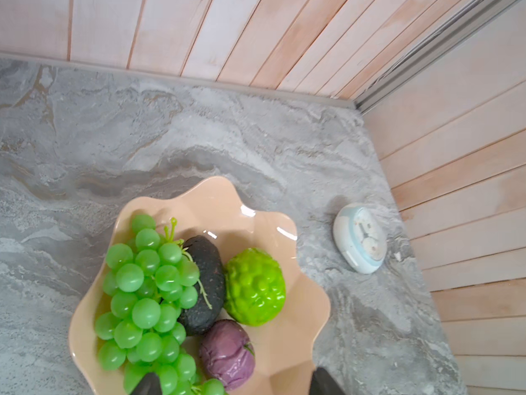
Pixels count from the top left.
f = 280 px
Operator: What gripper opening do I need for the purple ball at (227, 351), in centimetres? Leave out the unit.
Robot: 5.4
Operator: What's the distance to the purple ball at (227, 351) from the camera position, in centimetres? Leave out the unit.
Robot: 25.3
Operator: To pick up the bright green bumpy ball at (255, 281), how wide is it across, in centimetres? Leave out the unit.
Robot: 5.7
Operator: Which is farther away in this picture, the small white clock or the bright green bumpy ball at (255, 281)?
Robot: small white clock
